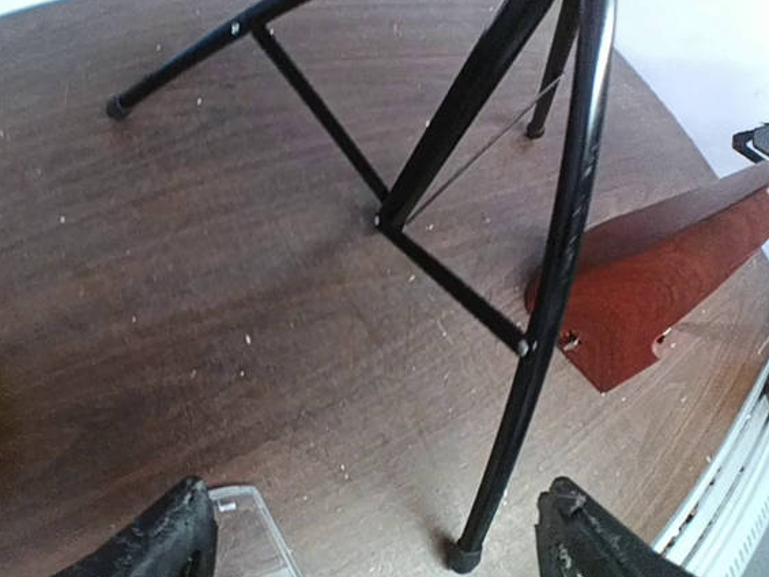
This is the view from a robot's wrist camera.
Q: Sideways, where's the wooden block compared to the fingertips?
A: 0.171 meters right
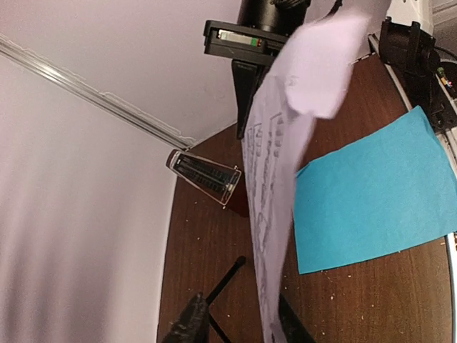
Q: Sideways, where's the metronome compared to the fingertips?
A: 0.028 meters left
